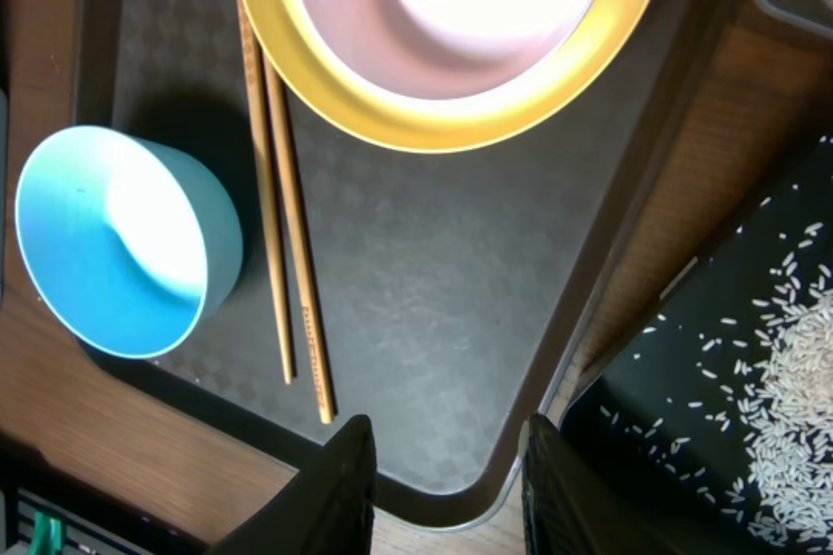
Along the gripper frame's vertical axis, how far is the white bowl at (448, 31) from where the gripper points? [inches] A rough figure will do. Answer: The gripper's vertical error to the white bowl at (448, 31), expressed in its own frame, is 3 inches up.
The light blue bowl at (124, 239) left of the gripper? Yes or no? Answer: yes
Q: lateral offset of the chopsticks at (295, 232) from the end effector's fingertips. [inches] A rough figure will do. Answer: Seen from the wrist camera, the chopsticks at (295, 232) is offset from the fingertips by 3 inches left.
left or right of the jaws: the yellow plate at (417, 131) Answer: Relative to the end effector, the yellow plate at (417, 131) falls on the left.
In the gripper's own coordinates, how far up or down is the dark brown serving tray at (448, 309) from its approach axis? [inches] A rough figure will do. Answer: The up/down move of the end effector in its own frame that lines it up with the dark brown serving tray at (448, 309) is 2 inches down.
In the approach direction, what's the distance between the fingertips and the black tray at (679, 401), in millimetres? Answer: Counting only the direction the gripper points, the black tray at (679, 401) is ahead of the jaw tips by 125 millimetres.
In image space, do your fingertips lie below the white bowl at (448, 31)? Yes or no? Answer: Yes.
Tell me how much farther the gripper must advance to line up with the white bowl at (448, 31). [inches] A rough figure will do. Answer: The white bowl at (448, 31) lies ahead of the gripper tips, along the gripper axis, by 7 inches.
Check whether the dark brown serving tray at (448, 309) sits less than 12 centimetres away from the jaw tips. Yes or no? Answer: no
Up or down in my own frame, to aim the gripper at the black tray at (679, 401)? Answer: For pointing at the black tray at (679, 401), the required vertical shift in the tool frame is down.
